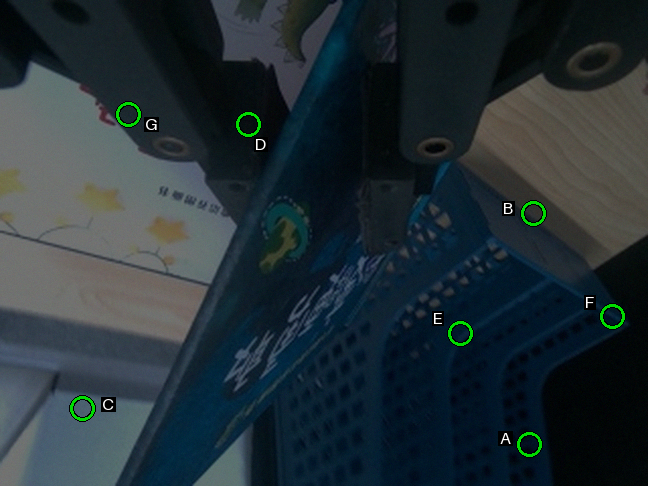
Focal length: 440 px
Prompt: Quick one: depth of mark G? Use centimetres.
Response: 6.7 centimetres

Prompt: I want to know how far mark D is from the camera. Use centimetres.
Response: 7.8 centimetres

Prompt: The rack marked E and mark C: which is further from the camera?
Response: Mark C

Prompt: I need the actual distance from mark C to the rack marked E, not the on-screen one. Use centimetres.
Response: 172.1 centimetres

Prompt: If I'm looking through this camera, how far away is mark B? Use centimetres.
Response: 40.2 centimetres

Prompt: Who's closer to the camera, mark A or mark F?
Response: Mark F

